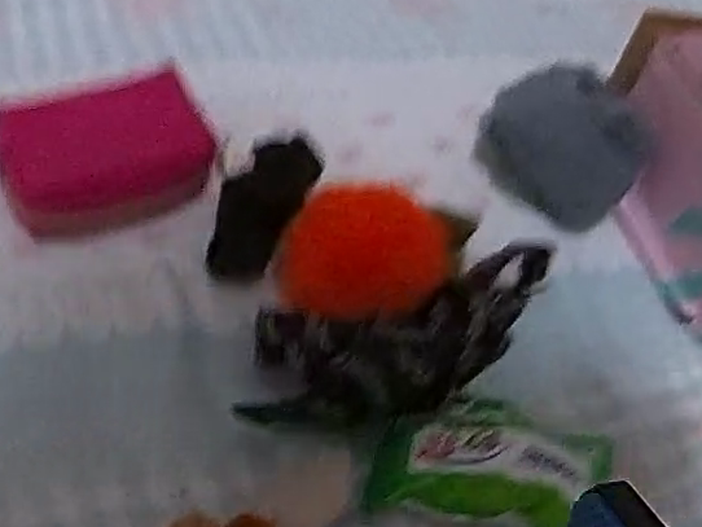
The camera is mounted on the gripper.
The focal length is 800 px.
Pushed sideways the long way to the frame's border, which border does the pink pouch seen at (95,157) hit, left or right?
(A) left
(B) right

B

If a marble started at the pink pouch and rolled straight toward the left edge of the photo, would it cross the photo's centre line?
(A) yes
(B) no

B

